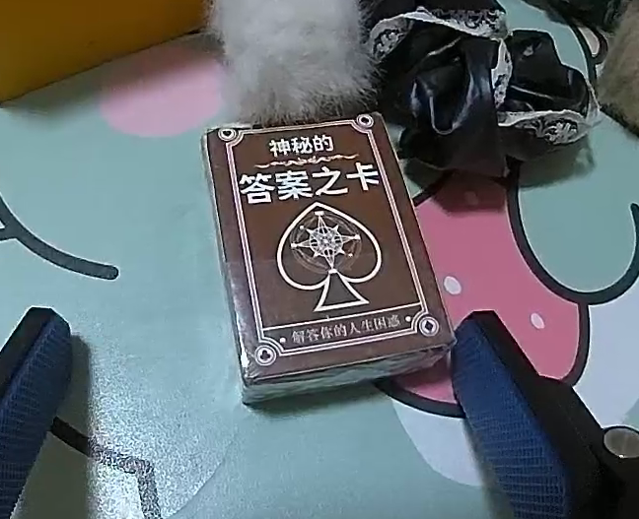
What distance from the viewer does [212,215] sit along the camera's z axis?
137mm

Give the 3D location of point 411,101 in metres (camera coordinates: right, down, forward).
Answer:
(0.022, -0.037, 0.142)

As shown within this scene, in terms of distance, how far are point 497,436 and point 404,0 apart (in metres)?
0.102

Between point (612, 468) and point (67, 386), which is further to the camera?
point (67, 386)

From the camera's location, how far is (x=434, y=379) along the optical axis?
0.131 meters

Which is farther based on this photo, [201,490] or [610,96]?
[610,96]

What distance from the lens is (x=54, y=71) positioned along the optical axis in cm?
16.0

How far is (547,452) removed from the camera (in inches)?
3.17

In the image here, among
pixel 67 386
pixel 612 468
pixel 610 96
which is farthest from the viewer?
pixel 610 96

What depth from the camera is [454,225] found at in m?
0.151

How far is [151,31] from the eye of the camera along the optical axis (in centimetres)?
16.7

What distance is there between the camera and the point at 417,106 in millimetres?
141

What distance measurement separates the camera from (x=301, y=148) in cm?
13.7

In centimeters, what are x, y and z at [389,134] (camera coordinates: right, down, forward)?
(1.6, -2.9, 14.0)

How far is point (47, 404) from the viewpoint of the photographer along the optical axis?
10.2 centimetres

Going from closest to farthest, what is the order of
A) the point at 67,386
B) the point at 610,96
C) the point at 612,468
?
the point at 612,468
the point at 67,386
the point at 610,96

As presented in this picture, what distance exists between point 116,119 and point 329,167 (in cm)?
6.6

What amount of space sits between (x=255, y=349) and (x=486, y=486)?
2.22 inches

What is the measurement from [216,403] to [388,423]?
37 mm

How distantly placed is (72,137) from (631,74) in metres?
0.161

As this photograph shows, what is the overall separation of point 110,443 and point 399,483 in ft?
0.198

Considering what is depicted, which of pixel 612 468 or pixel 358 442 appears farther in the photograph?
pixel 358 442

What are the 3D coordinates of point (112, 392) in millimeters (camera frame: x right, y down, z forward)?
(-44, 30, 126)
